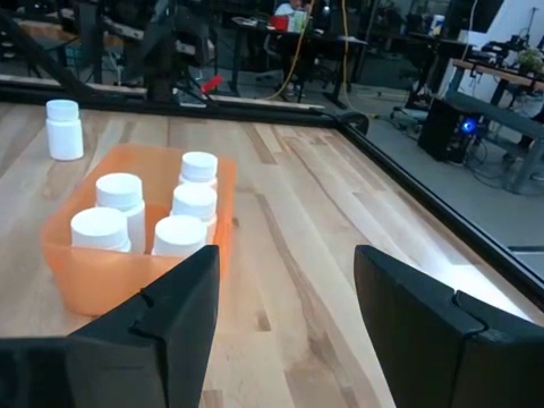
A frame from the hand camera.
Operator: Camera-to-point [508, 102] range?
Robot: 3.07 m
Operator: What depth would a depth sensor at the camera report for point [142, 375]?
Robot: 0.05 m
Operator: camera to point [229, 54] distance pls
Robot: 3.76 m
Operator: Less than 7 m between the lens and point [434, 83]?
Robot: yes
